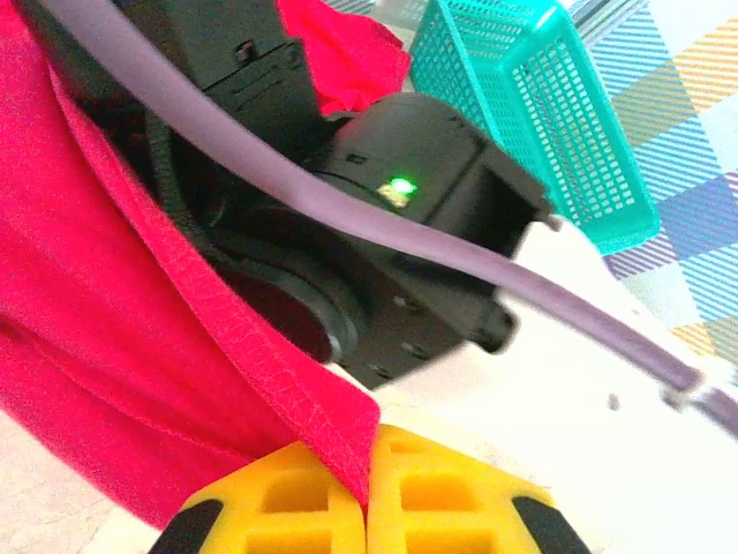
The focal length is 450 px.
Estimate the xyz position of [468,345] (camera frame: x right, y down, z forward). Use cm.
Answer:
(2.6, 1.7, 11.2)

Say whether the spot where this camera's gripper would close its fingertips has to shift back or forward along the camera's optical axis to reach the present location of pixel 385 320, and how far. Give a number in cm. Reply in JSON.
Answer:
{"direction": "forward", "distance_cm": 2.0}

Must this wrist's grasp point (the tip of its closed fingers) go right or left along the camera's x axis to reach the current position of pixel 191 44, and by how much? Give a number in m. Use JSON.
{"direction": "left", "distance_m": 0.040}

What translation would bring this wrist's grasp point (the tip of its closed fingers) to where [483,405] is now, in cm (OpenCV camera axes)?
(3.3, 0.0, 3.4)

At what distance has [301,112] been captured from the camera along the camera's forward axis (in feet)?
0.473

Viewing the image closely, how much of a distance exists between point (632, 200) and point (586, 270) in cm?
53.3

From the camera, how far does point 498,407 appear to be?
0.125 metres

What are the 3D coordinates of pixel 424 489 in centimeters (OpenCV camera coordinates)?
(1.0, 3.4, 7.2)

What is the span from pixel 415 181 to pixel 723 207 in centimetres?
64.7

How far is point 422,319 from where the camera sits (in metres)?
0.105

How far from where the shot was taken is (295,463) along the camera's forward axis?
0.241ft

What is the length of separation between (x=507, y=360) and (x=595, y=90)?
61.3 cm

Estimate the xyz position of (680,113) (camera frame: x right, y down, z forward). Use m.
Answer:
(0.433, -0.224, 0.608)

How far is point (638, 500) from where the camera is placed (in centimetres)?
12.4

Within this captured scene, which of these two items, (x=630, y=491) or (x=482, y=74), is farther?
(x=482, y=74)

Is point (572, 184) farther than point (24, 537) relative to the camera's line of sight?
Yes

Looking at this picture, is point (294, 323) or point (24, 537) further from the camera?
point (24, 537)

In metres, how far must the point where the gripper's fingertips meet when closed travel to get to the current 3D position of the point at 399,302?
0.033

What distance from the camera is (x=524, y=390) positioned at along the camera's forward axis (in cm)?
11.6

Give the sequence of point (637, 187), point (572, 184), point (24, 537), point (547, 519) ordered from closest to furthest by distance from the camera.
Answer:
point (547, 519) → point (24, 537) → point (637, 187) → point (572, 184)

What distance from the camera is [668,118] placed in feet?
2.036

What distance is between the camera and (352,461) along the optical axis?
2.83 inches

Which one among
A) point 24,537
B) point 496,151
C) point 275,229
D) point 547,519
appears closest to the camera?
point 547,519

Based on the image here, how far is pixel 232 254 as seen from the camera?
11.8 centimetres

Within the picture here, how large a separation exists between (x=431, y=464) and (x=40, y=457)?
12.12 inches

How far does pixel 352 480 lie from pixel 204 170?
0.091m

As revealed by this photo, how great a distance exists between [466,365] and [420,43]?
520mm
